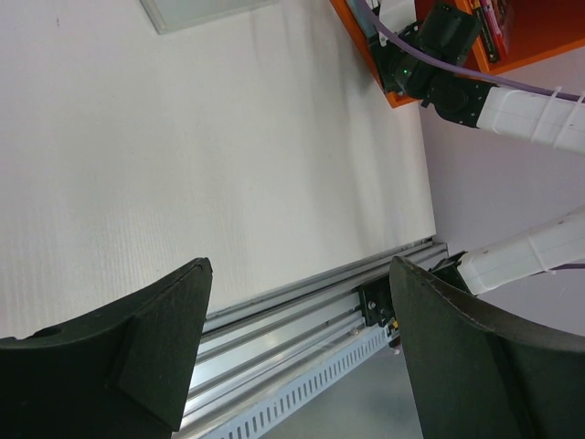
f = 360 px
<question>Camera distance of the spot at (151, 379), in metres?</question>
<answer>0.090</answer>
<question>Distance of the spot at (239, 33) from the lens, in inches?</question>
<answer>17.5</answer>
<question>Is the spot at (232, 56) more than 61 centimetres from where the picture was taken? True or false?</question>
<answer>false</answer>
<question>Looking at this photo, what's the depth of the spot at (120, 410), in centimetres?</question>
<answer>7.6</answer>
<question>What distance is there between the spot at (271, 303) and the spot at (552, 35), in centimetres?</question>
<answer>61.7</answer>
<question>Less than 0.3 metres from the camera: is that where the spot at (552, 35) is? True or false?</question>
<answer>false</answer>
